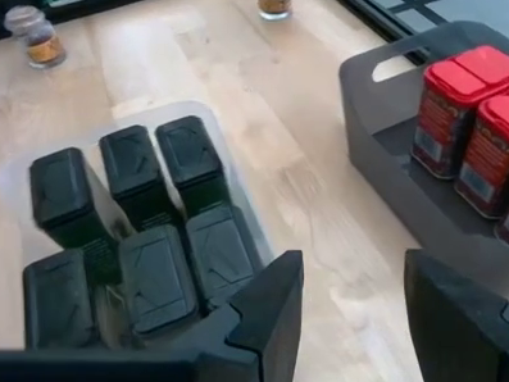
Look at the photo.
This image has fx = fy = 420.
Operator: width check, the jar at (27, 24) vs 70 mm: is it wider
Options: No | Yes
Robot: No
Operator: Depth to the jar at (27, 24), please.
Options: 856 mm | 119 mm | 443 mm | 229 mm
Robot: 443 mm
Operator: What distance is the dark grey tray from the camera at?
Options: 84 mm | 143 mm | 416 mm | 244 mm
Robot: 244 mm
